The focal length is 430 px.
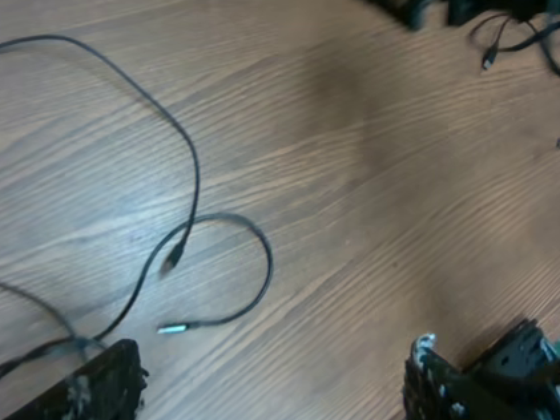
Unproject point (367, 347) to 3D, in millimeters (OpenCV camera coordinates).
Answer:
(109, 171, 536)

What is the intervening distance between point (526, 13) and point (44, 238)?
47.8 cm

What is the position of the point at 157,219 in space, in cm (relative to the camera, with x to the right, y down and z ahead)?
(-13.4, 1.1, 47.2)

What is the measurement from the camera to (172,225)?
0.477m

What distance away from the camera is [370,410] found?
521 mm

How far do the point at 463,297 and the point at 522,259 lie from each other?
136 millimetres

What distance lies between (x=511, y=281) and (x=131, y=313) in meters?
0.541

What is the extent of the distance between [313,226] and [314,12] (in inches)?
12.04

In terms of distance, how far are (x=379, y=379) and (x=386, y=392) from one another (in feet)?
0.061

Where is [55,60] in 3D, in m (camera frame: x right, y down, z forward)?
(-0.243, -0.162, 0.465)

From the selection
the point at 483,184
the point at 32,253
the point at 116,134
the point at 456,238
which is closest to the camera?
the point at 32,253

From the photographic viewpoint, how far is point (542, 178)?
71.5cm

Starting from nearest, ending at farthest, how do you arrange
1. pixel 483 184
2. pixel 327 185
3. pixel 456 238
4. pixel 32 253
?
1. pixel 32 253
2. pixel 327 185
3. pixel 456 238
4. pixel 483 184

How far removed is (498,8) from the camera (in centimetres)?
35.5

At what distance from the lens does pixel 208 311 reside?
0.473 m

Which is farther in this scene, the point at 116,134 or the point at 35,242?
the point at 116,134

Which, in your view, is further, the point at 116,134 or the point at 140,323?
the point at 116,134

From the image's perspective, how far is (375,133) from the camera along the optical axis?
605 millimetres

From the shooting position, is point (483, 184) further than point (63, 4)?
Yes

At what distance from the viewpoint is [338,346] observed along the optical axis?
522 millimetres

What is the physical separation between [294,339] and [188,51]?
368 millimetres

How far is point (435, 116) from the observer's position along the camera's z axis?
0.654 metres

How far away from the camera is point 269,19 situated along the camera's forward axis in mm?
578
